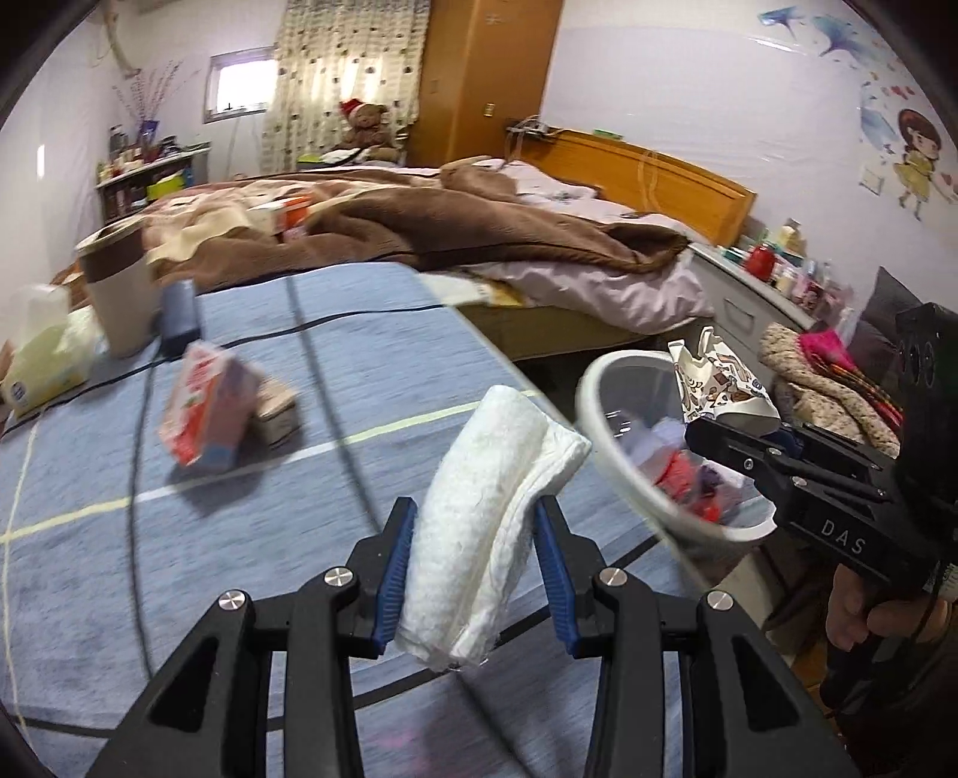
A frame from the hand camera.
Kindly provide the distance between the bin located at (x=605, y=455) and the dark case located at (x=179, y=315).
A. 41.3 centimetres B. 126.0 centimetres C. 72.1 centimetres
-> A. 41.3 centimetres
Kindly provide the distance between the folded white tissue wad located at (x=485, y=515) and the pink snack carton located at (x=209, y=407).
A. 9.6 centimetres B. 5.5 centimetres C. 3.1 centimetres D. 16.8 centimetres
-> D. 16.8 centimetres
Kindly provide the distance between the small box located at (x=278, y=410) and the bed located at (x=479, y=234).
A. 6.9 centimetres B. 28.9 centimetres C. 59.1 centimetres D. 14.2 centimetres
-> C. 59.1 centimetres
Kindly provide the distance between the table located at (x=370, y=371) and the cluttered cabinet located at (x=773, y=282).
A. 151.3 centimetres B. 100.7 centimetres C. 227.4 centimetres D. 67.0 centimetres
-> B. 100.7 centimetres
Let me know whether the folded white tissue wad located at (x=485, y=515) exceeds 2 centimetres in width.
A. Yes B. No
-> A. Yes
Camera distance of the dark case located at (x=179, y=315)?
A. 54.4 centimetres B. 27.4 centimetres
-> B. 27.4 centimetres
